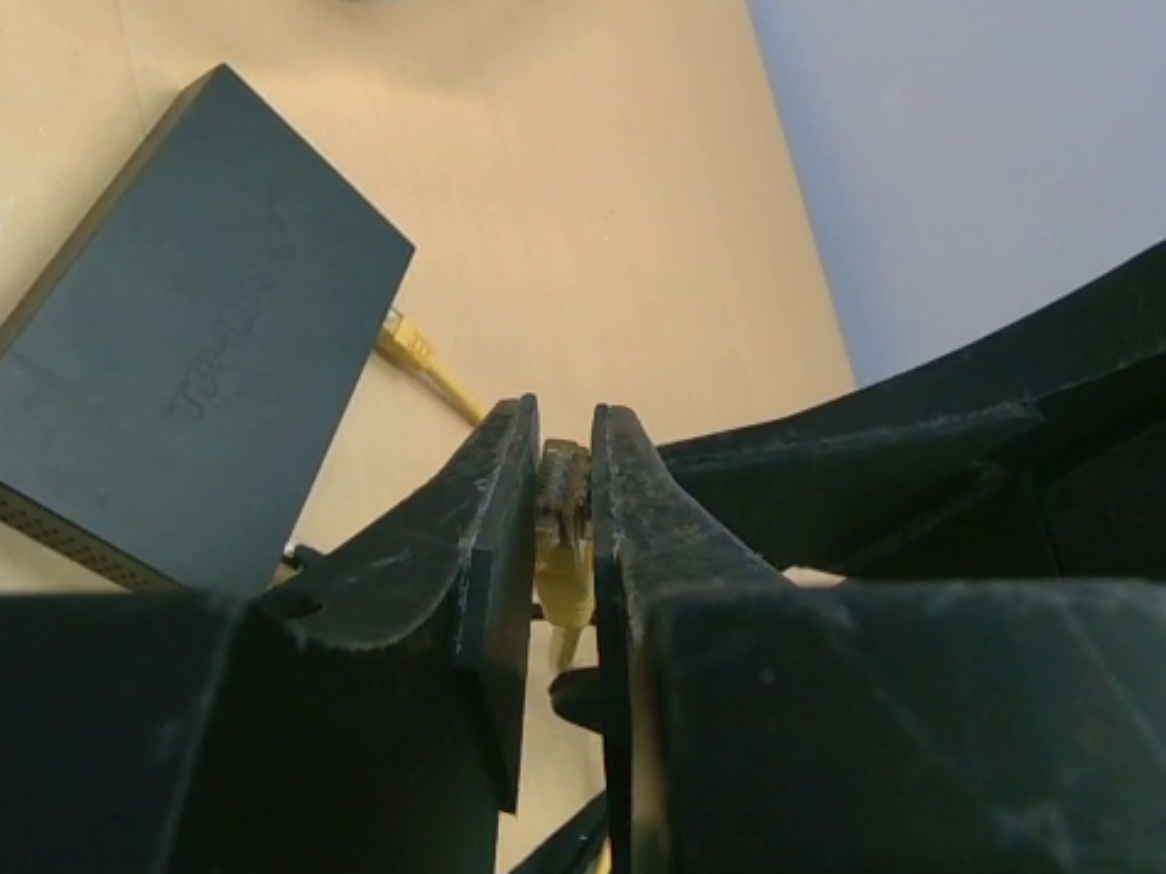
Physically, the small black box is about 0.155 m in length.
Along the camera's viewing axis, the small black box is 0.269 m out.
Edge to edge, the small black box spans 0.099 m.
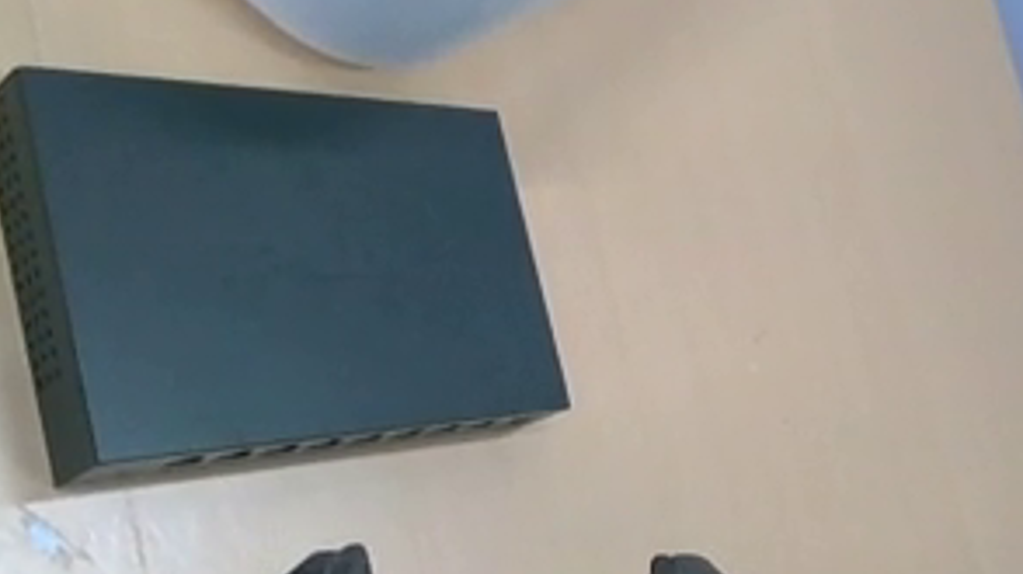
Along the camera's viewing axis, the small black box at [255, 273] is 0.354 m out.
